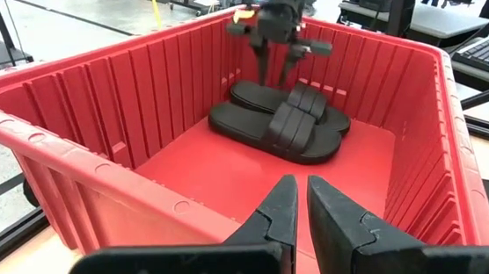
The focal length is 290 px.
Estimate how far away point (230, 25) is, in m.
0.49
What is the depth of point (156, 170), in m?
0.46
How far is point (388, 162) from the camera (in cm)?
57.6
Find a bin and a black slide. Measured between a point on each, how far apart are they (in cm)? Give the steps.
Bin: at (143, 180), depth ≈ 19.4 cm
Black slide: at (260, 97), depth ≈ 63.9 cm
Difference across the image ≈ 12.7 cm
Depth difference = 63.9 − 19.4 = 44.5 cm
Straight-line distance = √(difference across the image² + depth difference²) = √(12.7² + 44.5²) = 46.3 cm
